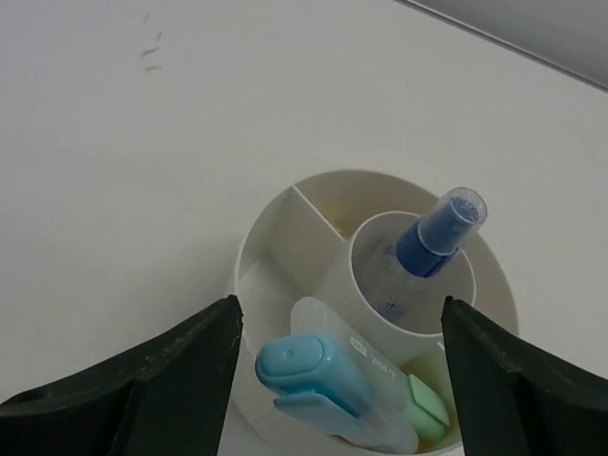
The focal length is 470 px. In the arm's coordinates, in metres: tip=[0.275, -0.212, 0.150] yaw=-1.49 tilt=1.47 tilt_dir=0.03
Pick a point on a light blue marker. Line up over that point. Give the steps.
Light blue marker: at (321, 372)
Going straight down, the gripper lands at: (308, 345)
Gap right in the image ≈ 0.005 m
Gap up in the image ≈ -0.009 m
Image right, in the arm's axes = (cos(yaw), sin(yaw)) = (cos(-1.49), sin(-1.49)) = (0.081, -0.997)
Image up, in the arm's axes = (-sin(yaw), cos(yaw)) = (0.997, 0.081)
Move = gap right · image right + gap up · image up = 0.005 · (0.081, -0.997) + (-0.009) · (0.997, 0.081) = (-0.009, -0.006) m
Target = tip + move = (0.275, -0.212) + (-0.009, -0.006) = (0.266, -0.218) m
Length of the move = √((-0.009)² + (-0.006)²) = 0.011 m
Lined up before moving (within 0.02 m)? 0.011 < 0.02, so yes
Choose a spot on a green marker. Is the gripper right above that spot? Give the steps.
Green marker: at (426, 405)
Going straight down, the gripper lands at: (308, 345)
Gap right in the image ≈ 0.063 m
Gap up in the image ≈ -0.009 m
Image right, in the arm's axes = (cos(yaw), sin(yaw)) = (cos(-1.49), sin(-1.49)) = (0.081, -0.997)
Image up, in the arm's axes = (-sin(yaw), cos(yaw)) = (0.997, 0.081)
Move = gap right · image right + gap up · image up = 0.063 · (0.081, -0.997) + (-0.009) · (0.997, 0.081) = (-0.004, -0.064) m
Target = tip + move = (0.275, -0.212) + (-0.004, -0.064) = (0.271, -0.276) m
Length of the move = √((-0.004)² + (-0.064)²) = 0.064 m
Lined up (within 0.02 m)? 0.064 ≥ 0.02, so no
